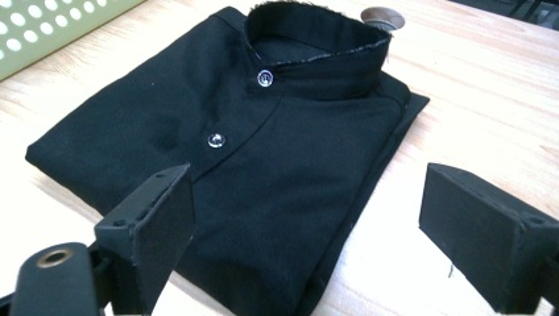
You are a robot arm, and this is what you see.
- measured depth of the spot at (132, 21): 30.7 cm
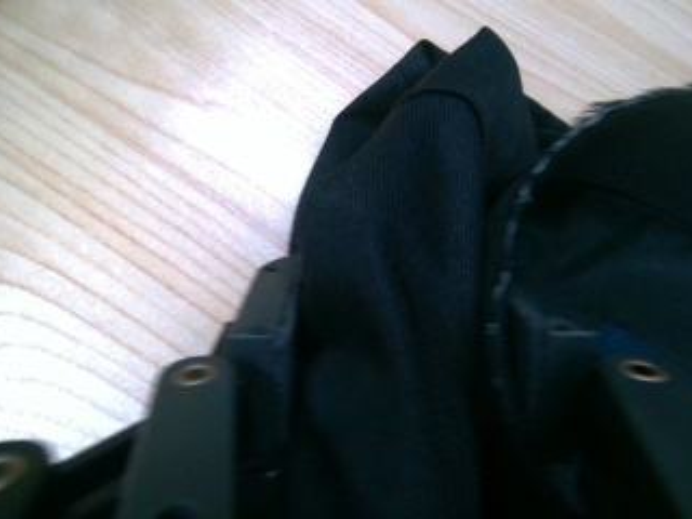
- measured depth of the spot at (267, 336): 6.8 cm
